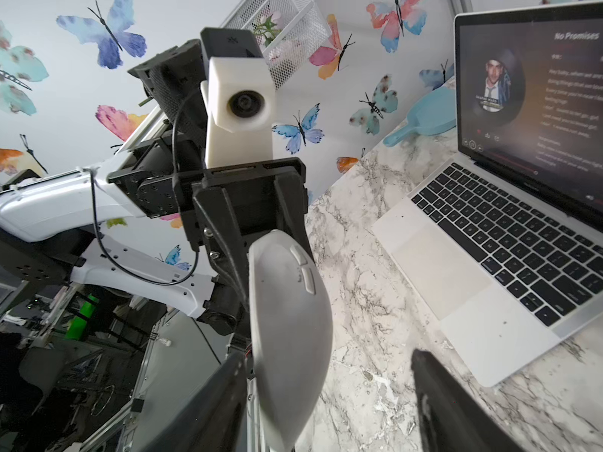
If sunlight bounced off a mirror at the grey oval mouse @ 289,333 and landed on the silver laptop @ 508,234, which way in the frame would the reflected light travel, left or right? right
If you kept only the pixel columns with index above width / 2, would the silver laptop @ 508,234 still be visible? yes
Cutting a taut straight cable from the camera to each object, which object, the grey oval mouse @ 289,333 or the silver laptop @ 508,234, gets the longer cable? the silver laptop
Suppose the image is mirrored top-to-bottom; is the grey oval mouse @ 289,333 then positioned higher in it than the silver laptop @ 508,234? yes
